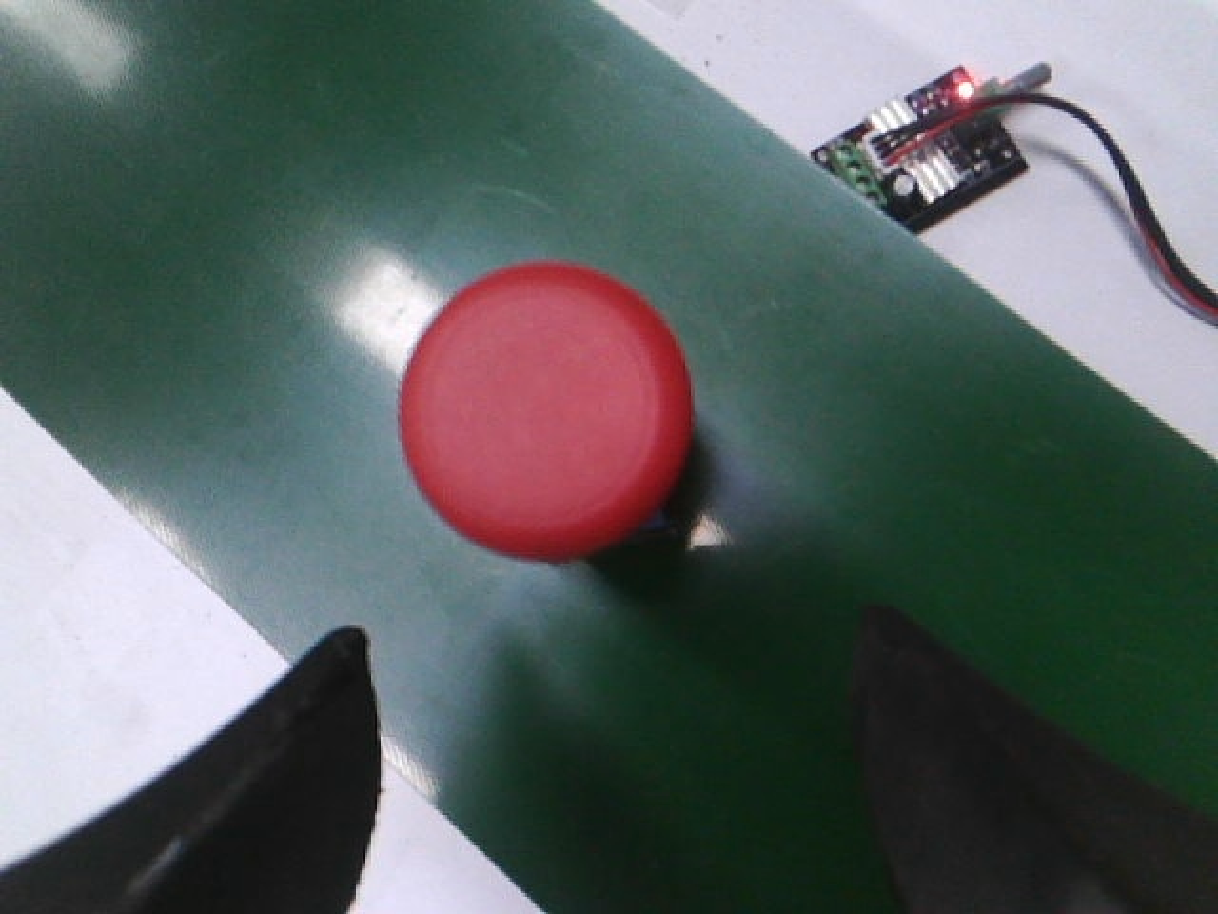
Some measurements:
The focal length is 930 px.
need width of the red cap at pixel x=547, y=408
I need it in inches.
1.5
Estimate how far from the lens the small circuit board at pixel x=923, y=155 is. I need it in inches.
10.0
